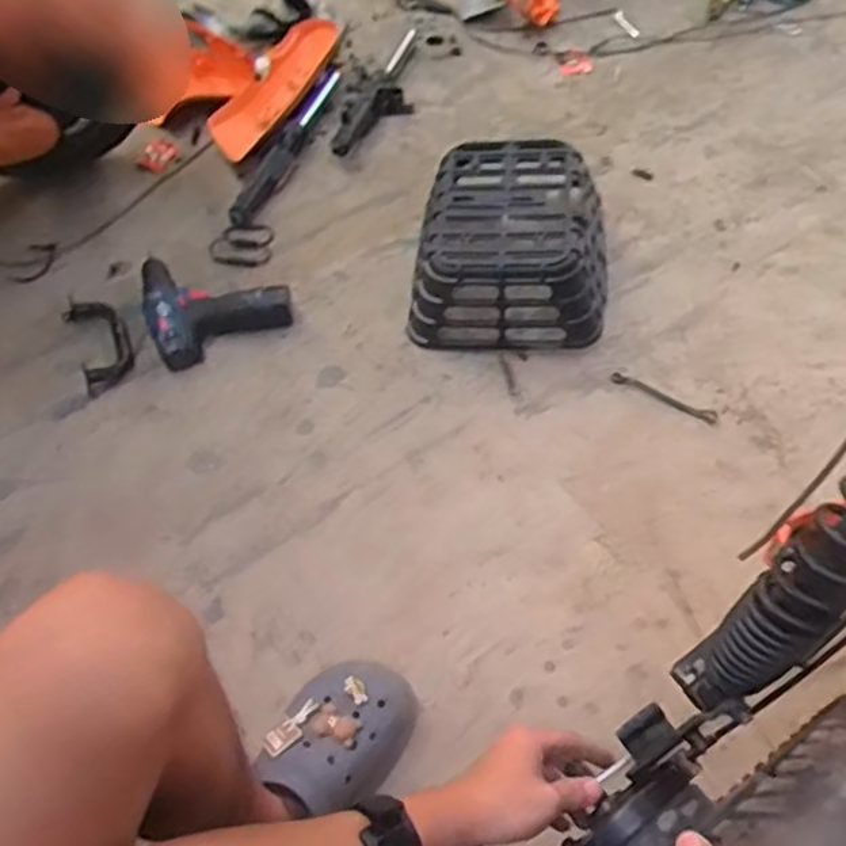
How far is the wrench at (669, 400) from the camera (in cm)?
98.5
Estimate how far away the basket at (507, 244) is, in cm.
104.6
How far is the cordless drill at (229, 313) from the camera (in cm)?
104.9
